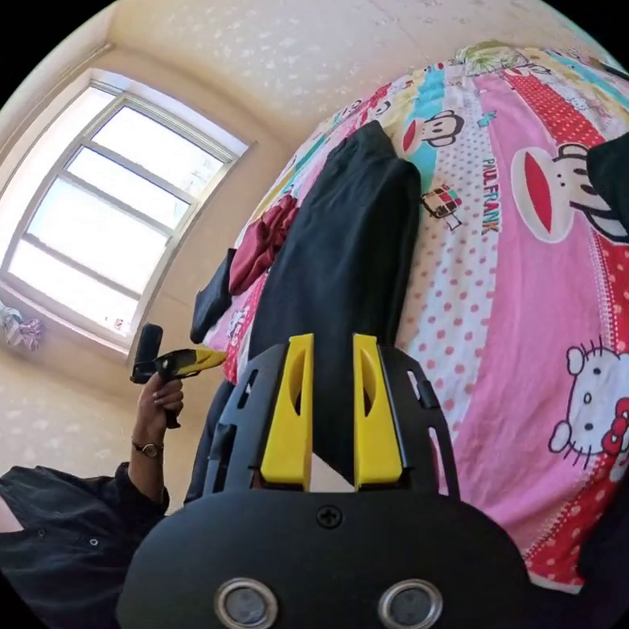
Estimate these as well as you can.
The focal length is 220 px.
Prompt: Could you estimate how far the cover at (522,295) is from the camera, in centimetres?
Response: 15.3 centimetres.

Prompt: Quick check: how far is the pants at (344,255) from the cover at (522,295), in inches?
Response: 9.4 inches.

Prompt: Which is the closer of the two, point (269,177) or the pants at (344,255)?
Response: The pants at (344,255).

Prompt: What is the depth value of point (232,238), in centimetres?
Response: 160.0 centimetres.

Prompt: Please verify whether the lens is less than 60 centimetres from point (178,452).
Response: Nope.

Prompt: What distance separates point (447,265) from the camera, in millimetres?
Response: 236 millimetres.

